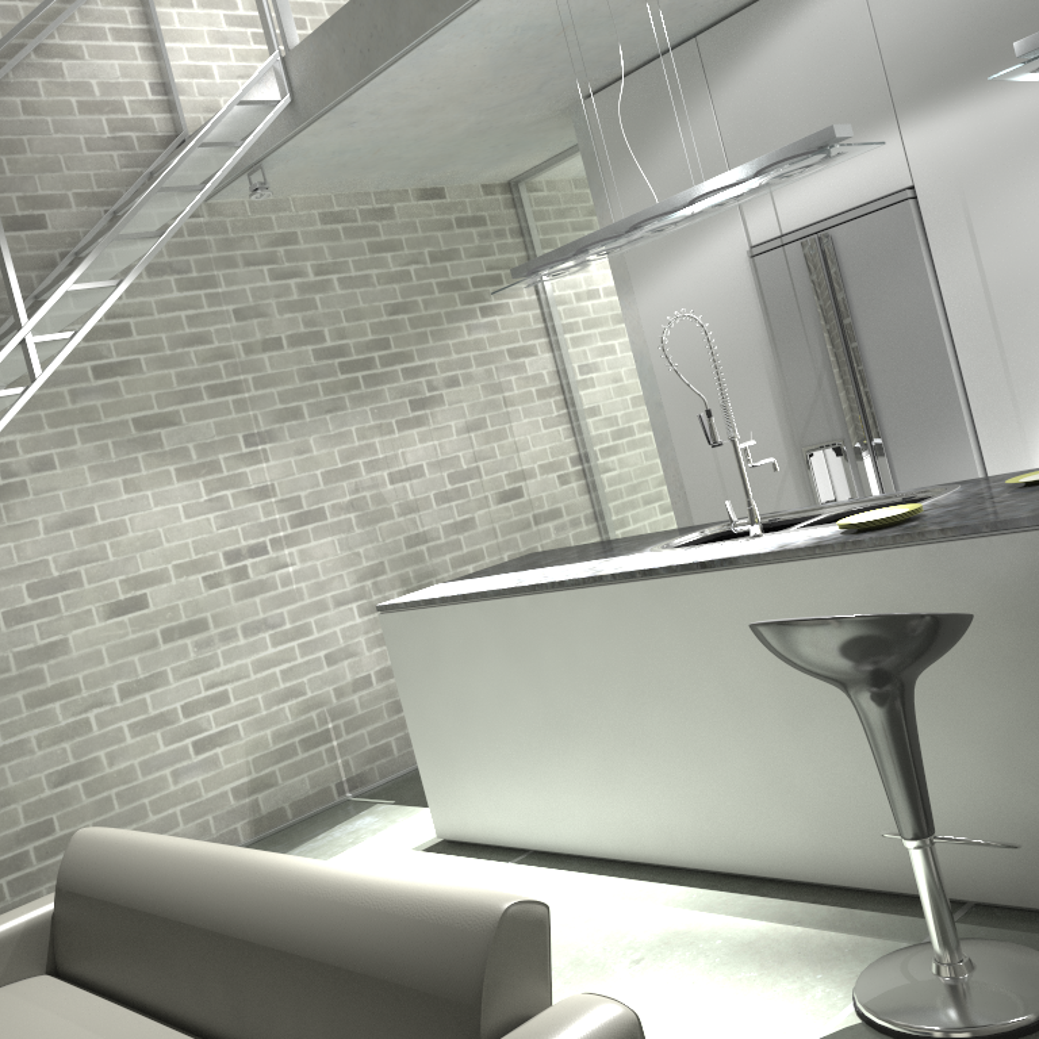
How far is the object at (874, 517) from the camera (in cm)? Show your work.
Edges: (838, 527), (923, 509)
Actual span ≈ 23.2 cm
Apparent span = √((923 - 838)² + (527 - 509)²) = 87 px
Focal length ≈ 1200 px
Distance from the camera = focal length · actual span / apparent span = 1200 · 23.2 / 87 = 320.0 cm
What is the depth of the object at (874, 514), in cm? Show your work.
Edges: (837, 525), (922, 509)
Actual span ≈ 23.3 cm
Apparent span = √((922 - 837)² + (525 - 509)²) = 86 px
Distance from the camera = focal length · actual span / apparent span = 1200 · 23.3 / 86 = 325.1 cm
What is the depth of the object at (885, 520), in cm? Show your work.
Edges: (838, 527), (922, 509)
Actual span ≈ 23.1 cm
Apparent span = √((922 - 838)² + (527 - 509)²) = 86 px
Distance from the camera = focal length · actual span / apparent span = 1200 · 23.1 / 86 = 322.3 cm
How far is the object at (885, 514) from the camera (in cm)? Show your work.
Edges: (837, 526), (923, 508)
Actual span ≈ 23.4 cm
Apparent span = √((923 - 837)² + (526 - 508)²) = 88 px
Distance from the camera = focal length · actual span / apparent span = 1200 · 23.4 / 88 = 319.1 cm
